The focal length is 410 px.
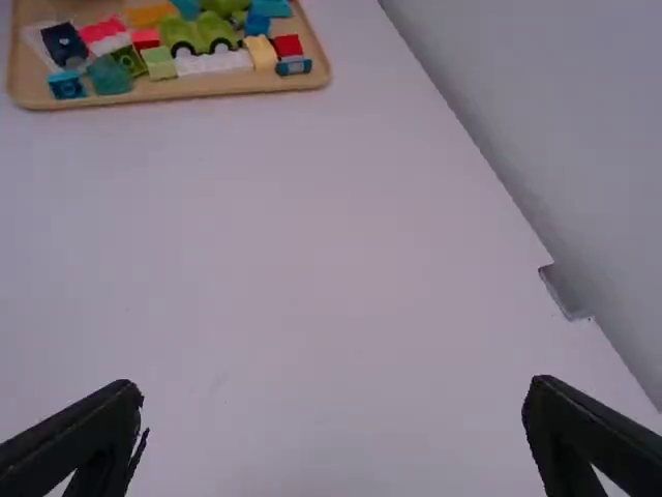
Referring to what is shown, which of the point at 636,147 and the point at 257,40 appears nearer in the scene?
the point at 636,147

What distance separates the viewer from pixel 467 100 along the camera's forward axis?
56.4 centimetres

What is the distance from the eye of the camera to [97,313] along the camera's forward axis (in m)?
0.342

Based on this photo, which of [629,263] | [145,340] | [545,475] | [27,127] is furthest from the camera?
[27,127]

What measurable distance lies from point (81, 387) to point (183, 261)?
0.428 ft

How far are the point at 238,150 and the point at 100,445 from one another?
0.415 meters

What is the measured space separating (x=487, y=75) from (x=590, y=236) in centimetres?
24.2

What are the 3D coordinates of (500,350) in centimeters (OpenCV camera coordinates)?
(16.1, 9.3, 38.7)

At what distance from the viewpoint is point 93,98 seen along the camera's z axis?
0.451m

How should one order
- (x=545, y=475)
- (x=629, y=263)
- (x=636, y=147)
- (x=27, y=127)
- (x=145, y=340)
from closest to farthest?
(x=545, y=475) → (x=145, y=340) → (x=636, y=147) → (x=629, y=263) → (x=27, y=127)

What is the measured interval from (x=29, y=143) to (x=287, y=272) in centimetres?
30.4

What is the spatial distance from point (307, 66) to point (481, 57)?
0.746ft

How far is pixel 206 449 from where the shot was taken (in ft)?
0.997

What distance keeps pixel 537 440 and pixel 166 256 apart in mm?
354

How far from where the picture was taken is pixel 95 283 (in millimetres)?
355

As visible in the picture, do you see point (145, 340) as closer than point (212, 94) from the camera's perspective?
Yes

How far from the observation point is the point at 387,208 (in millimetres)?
453

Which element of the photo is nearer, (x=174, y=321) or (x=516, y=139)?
(x=174, y=321)

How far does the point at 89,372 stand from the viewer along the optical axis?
12.50 inches

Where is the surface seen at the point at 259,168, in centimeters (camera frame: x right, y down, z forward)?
(-8.1, -9.4, 45.1)

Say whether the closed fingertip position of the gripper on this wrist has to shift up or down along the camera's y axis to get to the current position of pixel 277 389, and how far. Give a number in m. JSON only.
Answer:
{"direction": "down", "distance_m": 0.078}

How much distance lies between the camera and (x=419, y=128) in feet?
1.739

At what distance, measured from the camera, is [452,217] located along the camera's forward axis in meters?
0.462

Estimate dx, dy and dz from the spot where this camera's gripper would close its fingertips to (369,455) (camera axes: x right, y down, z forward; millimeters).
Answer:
(29, 125, 226)

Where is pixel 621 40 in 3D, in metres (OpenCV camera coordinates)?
(0.263, -0.193, 0.366)

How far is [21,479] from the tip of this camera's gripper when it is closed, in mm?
59

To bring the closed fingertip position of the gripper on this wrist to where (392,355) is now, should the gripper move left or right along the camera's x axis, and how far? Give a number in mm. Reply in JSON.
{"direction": "right", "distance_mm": 54}
